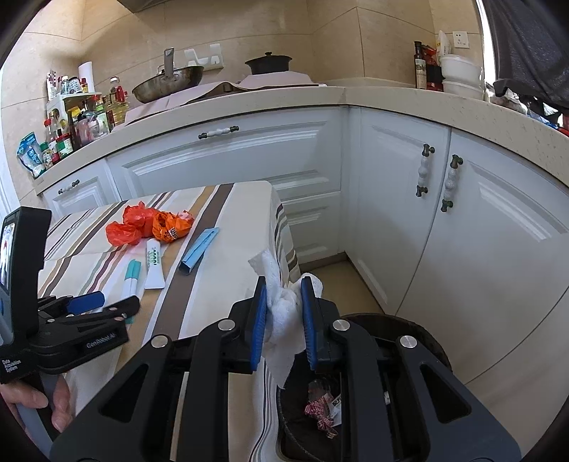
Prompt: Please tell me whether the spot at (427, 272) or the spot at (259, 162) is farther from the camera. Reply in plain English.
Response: Probably the spot at (259, 162).

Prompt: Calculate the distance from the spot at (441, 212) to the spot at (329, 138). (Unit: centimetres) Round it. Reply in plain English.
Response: That's roughly 43 cm.

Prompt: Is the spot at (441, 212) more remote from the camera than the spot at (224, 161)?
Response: No

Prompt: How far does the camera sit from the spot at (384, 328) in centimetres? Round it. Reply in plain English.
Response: Close to 32 cm.

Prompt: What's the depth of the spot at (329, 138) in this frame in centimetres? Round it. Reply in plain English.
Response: The depth is 66 cm.

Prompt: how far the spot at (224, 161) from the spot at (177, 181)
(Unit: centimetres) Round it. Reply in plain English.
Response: ~16 cm

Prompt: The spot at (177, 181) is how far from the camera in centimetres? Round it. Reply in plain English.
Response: Roughly 62 cm.

